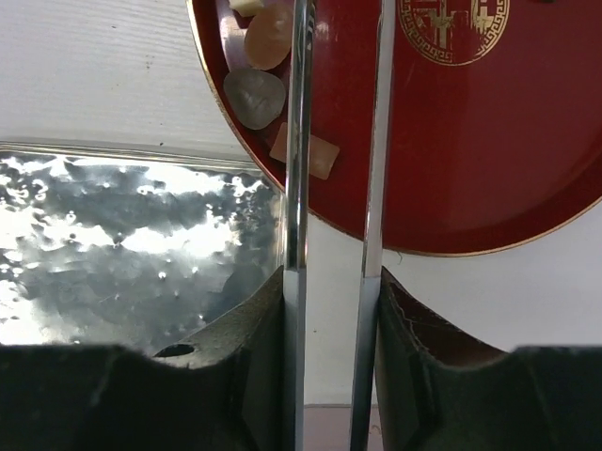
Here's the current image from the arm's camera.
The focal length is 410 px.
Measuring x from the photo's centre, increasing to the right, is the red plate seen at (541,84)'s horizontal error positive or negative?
Positive.
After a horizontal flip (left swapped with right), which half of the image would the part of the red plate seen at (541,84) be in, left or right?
Left.
